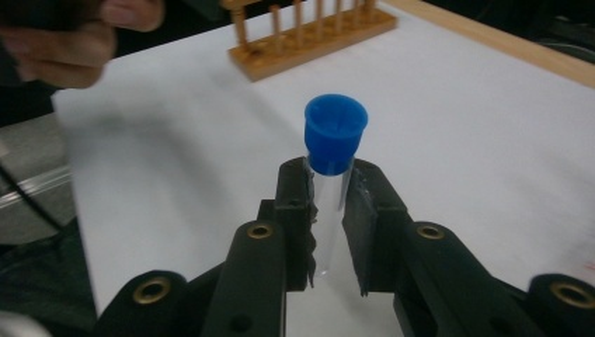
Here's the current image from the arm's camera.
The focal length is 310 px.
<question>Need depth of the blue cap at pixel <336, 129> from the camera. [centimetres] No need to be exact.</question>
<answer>7 cm</answer>
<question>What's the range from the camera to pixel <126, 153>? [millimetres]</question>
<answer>298 mm</answer>
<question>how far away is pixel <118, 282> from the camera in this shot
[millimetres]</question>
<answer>213 mm</answer>
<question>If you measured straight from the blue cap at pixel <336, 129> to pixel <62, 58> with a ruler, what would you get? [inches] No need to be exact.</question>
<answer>7 in</answer>
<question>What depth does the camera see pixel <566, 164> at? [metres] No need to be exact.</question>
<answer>0.26 m</answer>
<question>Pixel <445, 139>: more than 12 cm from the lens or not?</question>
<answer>yes</answer>
